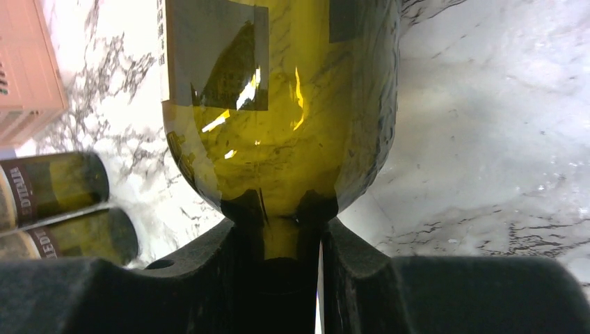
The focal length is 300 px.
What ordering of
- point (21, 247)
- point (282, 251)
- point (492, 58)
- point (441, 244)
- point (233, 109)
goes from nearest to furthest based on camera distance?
point (233, 109) < point (282, 251) < point (492, 58) < point (441, 244) < point (21, 247)

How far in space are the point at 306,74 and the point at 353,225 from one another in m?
0.122

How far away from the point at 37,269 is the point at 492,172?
150 millimetres

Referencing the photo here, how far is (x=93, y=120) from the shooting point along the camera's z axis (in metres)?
0.352

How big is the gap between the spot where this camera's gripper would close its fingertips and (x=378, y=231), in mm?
56

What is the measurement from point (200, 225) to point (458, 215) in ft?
0.672

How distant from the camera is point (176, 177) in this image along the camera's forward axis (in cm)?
27.3

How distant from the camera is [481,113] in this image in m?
0.128

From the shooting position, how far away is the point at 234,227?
0.347 ft

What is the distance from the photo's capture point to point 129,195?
336 mm

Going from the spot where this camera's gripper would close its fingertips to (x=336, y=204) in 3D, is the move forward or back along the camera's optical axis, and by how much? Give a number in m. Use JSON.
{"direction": "back", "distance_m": 0.057}

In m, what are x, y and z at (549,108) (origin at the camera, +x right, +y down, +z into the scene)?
(0.097, -0.023, 0.115)

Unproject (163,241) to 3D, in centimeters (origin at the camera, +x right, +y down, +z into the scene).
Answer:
(-13.8, 7.5, 31.1)

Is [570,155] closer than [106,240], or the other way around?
[570,155]

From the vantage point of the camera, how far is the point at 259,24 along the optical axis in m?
0.068

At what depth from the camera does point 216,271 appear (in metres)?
0.078

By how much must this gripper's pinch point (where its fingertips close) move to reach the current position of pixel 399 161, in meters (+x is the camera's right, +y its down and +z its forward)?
(0.057, -0.022, 0.004)

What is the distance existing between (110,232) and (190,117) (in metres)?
0.317

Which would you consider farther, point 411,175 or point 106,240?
point 106,240

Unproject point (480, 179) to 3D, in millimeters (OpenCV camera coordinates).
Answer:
(82, 5, 134)

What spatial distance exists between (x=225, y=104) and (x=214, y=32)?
0.016 m

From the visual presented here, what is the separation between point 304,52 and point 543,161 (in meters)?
0.111

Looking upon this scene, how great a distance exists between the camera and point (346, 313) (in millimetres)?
64

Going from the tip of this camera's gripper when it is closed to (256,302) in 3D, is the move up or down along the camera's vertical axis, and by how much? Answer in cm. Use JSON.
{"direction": "down", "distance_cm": 2.9}

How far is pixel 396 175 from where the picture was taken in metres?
0.155

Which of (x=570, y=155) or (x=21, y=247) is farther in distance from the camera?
(x=21, y=247)

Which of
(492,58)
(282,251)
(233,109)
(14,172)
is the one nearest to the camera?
(233,109)
